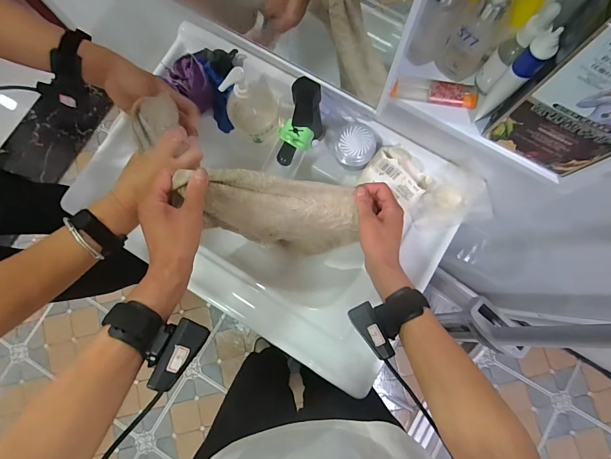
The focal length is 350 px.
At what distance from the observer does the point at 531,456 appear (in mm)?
297

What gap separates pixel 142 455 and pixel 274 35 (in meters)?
1.443

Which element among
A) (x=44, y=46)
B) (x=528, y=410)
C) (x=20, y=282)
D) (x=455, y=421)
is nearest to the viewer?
(x=455, y=421)

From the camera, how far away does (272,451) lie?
0.398 meters

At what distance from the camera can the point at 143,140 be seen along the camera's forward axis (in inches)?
17.68

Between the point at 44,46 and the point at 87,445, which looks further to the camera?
the point at 44,46

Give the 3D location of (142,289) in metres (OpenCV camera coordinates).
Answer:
(-0.160, 0.059, 0.343)

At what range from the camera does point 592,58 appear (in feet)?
0.698

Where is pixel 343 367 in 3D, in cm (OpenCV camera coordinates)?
(5.9, 21.6, 54.4)

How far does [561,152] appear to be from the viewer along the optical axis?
301 millimetres

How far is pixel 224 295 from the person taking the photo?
57.8 centimetres

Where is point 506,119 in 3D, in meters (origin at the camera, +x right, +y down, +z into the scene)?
(0.176, -0.097, 0.304)

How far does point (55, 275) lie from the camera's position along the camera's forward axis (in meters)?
0.390

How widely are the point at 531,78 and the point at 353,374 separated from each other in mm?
447

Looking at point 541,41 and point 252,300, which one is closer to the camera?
point 541,41

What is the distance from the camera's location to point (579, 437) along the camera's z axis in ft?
4.026

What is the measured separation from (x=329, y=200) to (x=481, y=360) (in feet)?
3.640

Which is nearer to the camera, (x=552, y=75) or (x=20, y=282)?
(x=552, y=75)

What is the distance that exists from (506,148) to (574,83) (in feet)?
0.349

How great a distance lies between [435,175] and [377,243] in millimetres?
232

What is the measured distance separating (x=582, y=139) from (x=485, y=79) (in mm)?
104

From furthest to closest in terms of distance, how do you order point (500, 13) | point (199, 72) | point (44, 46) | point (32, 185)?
1. point (32, 185)
2. point (199, 72)
3. point (44, 46)
4. point (500, 13)

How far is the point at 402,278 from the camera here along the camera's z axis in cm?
41.3
